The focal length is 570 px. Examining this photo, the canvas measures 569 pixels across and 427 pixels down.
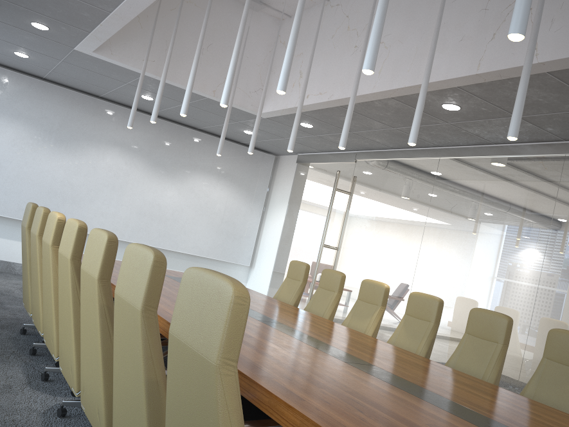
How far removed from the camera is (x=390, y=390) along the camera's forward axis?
10.4 ft

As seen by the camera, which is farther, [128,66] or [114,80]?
[114,80]

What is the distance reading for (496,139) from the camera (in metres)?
7.37

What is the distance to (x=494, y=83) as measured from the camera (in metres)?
5.45

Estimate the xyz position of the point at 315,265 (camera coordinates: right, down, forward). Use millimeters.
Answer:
(570, 956, 10511)

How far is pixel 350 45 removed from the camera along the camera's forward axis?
716 cm

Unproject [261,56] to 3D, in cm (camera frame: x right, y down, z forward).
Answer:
(-36, -242, 886)

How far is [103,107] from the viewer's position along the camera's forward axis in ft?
34.8

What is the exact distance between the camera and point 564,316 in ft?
20.7

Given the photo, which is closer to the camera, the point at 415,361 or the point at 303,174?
the point at 415,361

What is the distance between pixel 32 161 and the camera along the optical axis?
10.0 metres

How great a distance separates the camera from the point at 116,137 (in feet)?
35.3

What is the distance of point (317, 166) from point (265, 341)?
7.65 meters

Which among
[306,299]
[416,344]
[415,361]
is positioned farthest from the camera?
[306,299]

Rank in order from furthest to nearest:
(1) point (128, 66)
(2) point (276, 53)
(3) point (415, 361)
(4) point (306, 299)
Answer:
(4) point (306, 299) > (2) point (276, 53) > (1) point (128, 66) > (3) point (415, 361)

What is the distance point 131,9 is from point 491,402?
4.76m

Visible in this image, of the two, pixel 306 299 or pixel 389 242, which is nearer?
pixel 389 242

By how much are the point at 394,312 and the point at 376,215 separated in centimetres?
169

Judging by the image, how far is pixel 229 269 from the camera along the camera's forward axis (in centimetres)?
1237

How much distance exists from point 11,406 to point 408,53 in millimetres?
4990

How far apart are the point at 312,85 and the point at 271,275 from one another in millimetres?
5051

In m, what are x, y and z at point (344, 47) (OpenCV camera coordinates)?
(0.76, -2.11, 7.28)

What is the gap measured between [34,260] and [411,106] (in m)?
4.44
